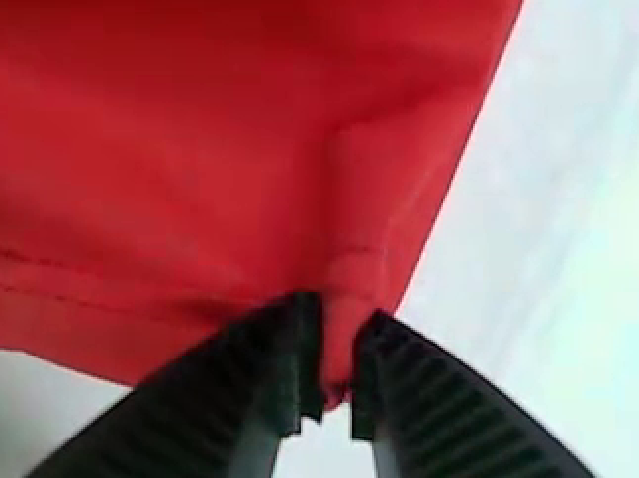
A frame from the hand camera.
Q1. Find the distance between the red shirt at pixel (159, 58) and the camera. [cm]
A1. Roughly 14.4 cm

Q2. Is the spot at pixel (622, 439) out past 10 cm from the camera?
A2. Yes

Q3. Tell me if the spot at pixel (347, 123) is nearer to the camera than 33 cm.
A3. Yes

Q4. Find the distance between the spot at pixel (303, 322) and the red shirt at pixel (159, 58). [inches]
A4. Roughly 2.0 in

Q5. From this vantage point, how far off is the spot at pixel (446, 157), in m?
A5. Roughly 0.147 m

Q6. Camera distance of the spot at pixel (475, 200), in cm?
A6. Roughly 15.7 cm

